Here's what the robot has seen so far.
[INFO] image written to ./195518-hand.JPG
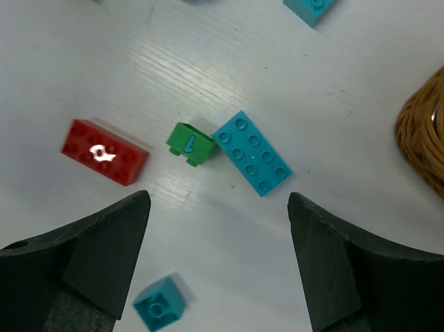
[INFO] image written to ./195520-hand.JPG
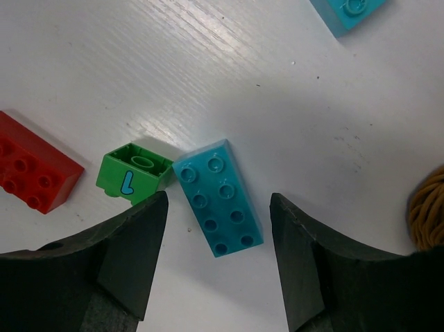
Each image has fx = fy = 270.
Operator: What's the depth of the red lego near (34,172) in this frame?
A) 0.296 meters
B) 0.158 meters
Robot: B
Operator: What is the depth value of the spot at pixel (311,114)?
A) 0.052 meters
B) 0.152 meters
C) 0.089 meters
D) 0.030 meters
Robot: B
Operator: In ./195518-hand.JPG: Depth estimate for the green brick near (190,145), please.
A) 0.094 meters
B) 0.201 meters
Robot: B
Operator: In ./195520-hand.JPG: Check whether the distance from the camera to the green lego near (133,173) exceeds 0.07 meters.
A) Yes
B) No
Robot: A
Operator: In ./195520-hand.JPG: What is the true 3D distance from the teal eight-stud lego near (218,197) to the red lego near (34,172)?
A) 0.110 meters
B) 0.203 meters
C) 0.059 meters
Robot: A
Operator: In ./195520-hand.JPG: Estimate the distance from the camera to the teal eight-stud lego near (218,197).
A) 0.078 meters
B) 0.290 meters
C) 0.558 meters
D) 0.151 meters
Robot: D
